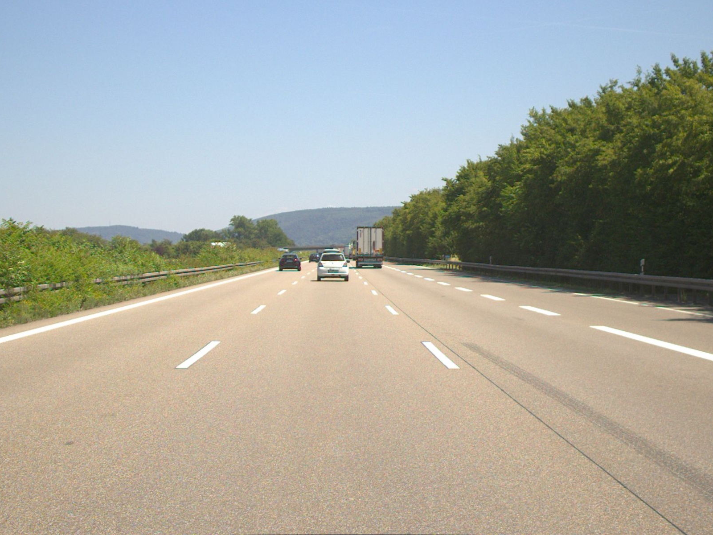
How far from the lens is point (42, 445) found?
11814 millimetres

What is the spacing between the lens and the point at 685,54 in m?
59.7

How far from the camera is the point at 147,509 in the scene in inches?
353

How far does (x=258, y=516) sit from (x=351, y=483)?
1.38 meters

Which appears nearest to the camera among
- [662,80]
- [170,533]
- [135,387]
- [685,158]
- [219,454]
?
[170,533]

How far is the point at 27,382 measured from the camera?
1731cm

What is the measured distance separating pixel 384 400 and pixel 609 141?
55.8 meters

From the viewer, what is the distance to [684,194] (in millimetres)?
56499

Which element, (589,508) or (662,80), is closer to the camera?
(589,508)

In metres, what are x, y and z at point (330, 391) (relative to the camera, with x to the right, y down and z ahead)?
(-0.28, 1.31, 16.31)

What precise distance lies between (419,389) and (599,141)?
2172 inches

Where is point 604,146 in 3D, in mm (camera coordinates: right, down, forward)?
(10663, -5172, 65657)

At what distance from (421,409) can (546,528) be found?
246 inches

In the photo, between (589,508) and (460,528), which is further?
(589,508)

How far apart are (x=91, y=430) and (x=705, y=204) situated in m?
44.5

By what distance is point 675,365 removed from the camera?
2024 centimetres

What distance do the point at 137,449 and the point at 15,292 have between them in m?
21.6

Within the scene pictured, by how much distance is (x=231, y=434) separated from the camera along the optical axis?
40.9ft

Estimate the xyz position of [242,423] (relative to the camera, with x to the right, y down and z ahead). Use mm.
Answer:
(-997, 1356, 13343)

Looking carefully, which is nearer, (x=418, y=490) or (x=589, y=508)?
(x=589, y=508)

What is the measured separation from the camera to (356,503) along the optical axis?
9.14 m

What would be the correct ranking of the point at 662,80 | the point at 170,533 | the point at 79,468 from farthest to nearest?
the point at 662,80 > the point at 79,468 > the point at 170,533

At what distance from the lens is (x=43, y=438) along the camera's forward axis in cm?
1225
